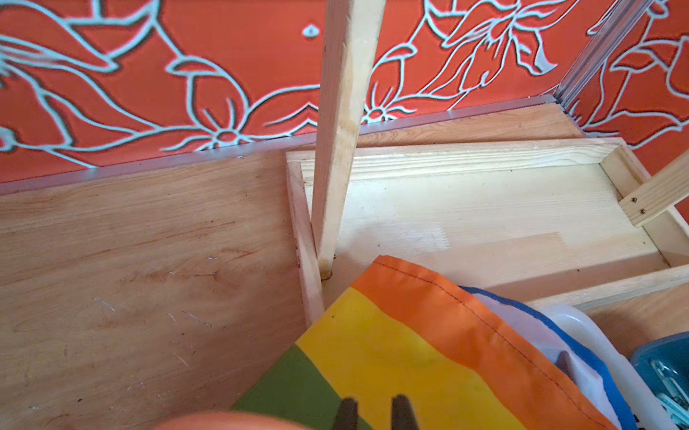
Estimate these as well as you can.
(1) how far is it the mint clothespin near (677,400) to the point at (107,195)
Solution: 69.6 cm
(2) The point at (341,206) or the mint clothespin near (677,400), which one's closer?
Solution: The point at (341,206)
(3) I'm trying to tell which is farther from the camera, the point at (598,127) or the point at (649,398).
Solution: The point at (598,127)
(4) Ranking the point at (107,195) and the point at (261,120) by distance from the camera, which comes out farther?
Solution: The point at (261,120)
